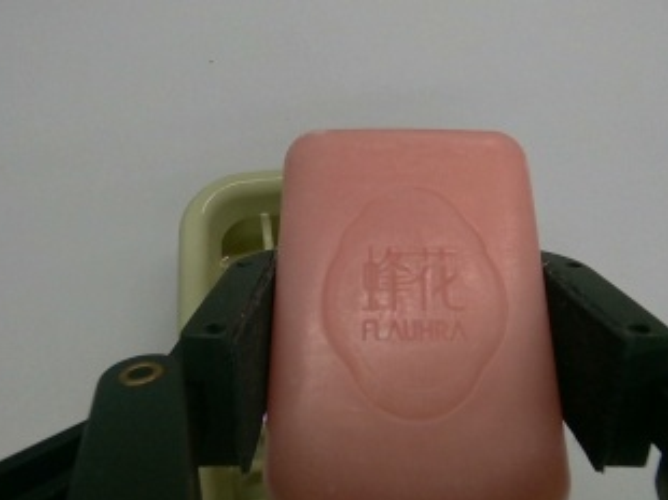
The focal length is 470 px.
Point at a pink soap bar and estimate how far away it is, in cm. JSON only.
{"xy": [414, 421], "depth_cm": 7.4}
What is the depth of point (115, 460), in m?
0.051
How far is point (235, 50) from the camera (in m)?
0.217
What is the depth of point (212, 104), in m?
0.202
